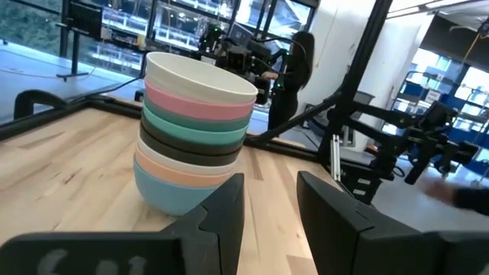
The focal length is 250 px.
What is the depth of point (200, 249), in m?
0.04
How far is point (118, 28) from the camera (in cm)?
418.1
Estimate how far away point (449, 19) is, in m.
4.35
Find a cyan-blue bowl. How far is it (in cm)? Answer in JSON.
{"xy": [176, 198], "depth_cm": 32.8}
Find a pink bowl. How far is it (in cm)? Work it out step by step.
Location: (186, 107)
Edge pixels: (145, 92), (248, 114)
Apparent size = √((248 − 145)² + (114 − 92)²) = 105 px
Physical size ≈ 12.2 cm
Distance from the camera = focal length × physical size ÷ apparent size = 250 × 12.2 ÷ 105 = 29.0 cm
